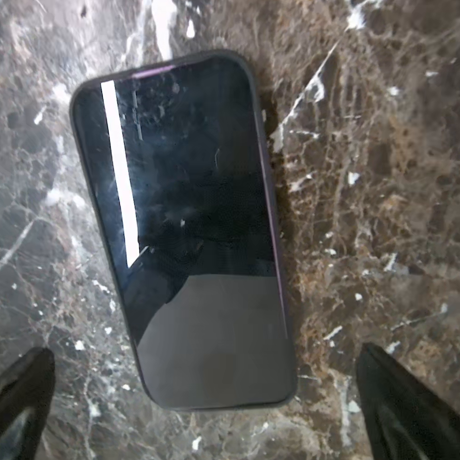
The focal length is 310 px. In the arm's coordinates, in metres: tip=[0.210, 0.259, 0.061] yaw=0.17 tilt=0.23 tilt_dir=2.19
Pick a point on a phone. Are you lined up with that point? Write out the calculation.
Phone: at (182, 226)
Spot straight below the gripper: (211, 272)
Gap right in the picture ~ -0.014 m
Gap up in the picture ~ 0.021 m
Picture right, in the arm's axes = (cos(yaw), sin(yaw)) = (cos(0.17), sin(0.17)) = (0.986, 0.169)
Picture up, in the arm's axes = (-sin(yaw), cos(yaw)) = (-0.169, 0.986)
Move = gap right * picture right + gap up * picture up = -0.014 * (0.986, 0.169) + 0.021 * (-0.169, 0.986) = (-0.017, 0.018) m
New position = tip + move = (0.210, 0.259) + (-0.017, 0.018) = (0.193, 0.277) m
Distance to move = sqrt((-0.017)**2 + 0.018**2) = 0.025 m
Lined up (within 0.02 m)? 0.025 >= 0.02, so no
